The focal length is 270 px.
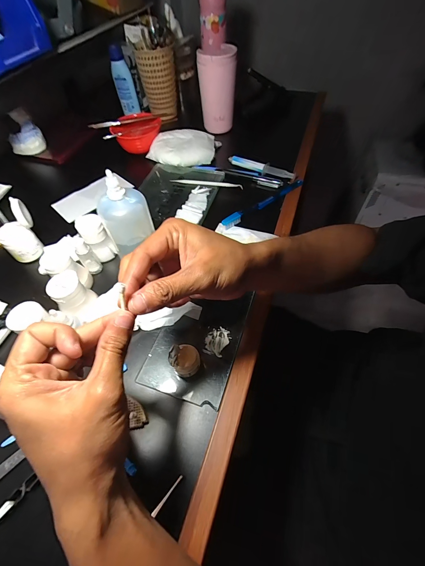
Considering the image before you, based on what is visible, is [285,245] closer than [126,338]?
No

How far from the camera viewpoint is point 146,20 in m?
0.587

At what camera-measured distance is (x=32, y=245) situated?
422 mm

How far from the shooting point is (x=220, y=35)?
592 millimetres

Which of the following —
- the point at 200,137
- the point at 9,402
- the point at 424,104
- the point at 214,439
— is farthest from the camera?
the point at 424,104

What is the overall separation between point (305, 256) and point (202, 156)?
36.2 cm

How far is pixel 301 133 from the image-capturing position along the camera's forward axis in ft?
3.057

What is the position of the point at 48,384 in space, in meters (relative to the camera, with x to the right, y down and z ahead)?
(-0.108, 0.067, 0.178)

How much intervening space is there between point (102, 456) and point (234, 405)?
156 mm

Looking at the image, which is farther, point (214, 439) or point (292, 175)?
point (292, 175)

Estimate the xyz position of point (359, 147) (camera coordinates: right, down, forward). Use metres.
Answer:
(0.575, -0.529, 1.052)

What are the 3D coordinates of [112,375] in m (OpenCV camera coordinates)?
(-0.068, 0.063, 0.182)

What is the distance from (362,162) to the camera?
1116mm

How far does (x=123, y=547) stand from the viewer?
0.165 m

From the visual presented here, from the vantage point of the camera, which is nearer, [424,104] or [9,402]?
[9,402]

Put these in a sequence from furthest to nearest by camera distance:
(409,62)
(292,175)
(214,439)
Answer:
(409,62), (292,175), (214,439)

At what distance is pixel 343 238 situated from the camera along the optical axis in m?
0.346

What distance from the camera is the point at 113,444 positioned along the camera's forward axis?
17.3cm

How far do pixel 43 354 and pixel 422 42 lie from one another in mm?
1076

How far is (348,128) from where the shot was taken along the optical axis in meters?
0.962

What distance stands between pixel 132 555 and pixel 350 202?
143.1cm

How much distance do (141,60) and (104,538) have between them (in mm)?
777

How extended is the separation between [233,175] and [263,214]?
11.6 cm
